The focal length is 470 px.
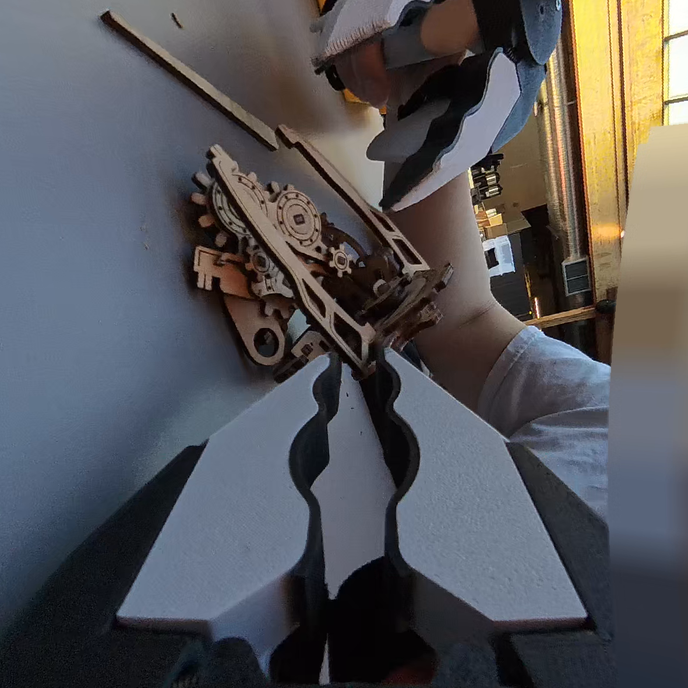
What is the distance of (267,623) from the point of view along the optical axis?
0.214 feet

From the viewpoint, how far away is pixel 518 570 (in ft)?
0.21

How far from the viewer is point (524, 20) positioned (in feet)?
0.72

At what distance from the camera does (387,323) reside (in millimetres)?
159

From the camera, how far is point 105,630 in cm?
6.0

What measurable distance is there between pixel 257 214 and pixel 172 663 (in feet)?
0.39

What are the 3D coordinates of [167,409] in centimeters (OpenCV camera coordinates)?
(-4.5, 1.8, 12.1)

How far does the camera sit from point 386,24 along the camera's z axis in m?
0.16

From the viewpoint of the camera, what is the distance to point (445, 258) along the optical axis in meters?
0.40

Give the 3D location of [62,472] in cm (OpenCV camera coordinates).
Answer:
(-5.3, 2.5, 8.9)

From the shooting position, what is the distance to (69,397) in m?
0.10

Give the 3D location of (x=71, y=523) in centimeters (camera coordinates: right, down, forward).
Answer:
(-5.1, 3.5, 8.8)

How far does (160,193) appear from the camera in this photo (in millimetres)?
143
